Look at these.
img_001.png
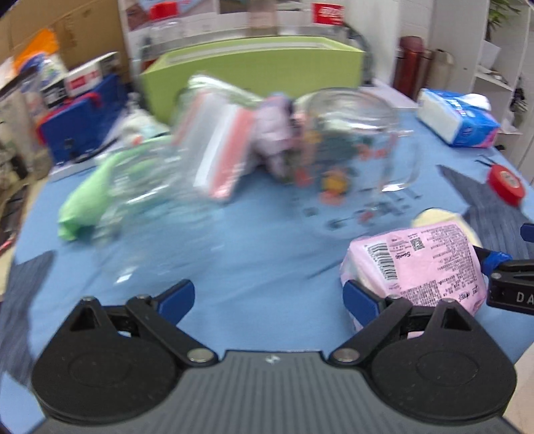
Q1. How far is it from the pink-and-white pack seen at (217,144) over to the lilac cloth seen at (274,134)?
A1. ~6.1 centimeters

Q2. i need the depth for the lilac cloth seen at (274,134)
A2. Depth: 18.6 centimeters.

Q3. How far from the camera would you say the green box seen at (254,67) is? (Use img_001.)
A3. About 25.7 centimeters from the camera.

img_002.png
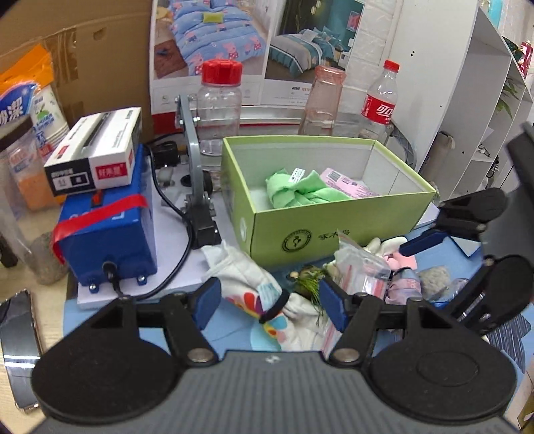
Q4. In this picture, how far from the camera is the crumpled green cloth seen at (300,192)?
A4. About 33.0 centimeters from the camera.

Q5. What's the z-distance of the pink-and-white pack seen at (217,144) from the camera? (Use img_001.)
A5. 21.7 centimeters.

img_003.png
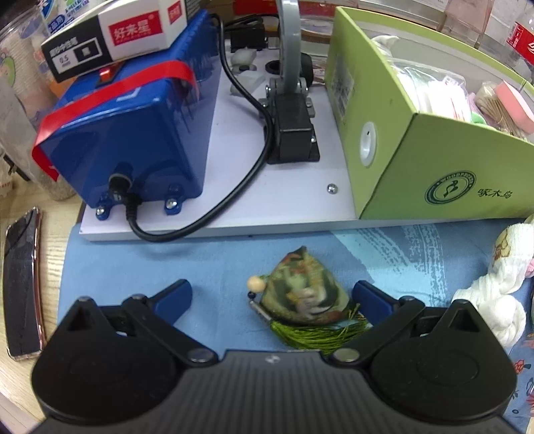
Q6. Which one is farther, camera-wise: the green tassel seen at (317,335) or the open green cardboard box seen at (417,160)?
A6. The green tassel sits farther back.

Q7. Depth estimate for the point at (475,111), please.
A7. It's roughly 16.3 centimeters from the lens.

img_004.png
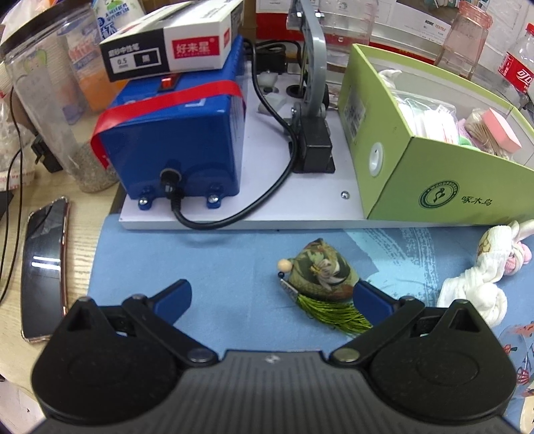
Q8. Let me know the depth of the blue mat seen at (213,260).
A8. Around 18.7 centimeters.

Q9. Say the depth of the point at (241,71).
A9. Close to 20.5 centimeters.

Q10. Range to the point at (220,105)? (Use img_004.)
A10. 13.7 centimeters or so.

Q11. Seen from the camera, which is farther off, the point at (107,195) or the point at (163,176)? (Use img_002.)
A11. The more distant is the point at (163,176).

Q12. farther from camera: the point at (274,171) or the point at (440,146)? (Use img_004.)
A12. I think the point at (274,171).

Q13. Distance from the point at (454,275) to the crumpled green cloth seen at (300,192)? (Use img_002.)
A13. Somewhere around 30.8 centimeters.

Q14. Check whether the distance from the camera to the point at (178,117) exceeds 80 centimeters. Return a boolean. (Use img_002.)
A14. false

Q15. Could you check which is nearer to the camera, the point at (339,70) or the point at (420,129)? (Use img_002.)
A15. The point at (339,70) is in front.

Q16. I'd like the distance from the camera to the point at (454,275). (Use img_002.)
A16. Close to 34.5 centimeters.

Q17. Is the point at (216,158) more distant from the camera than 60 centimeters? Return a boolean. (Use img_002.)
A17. false

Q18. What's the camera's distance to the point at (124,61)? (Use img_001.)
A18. Its depth is about 40.4 centimeters.

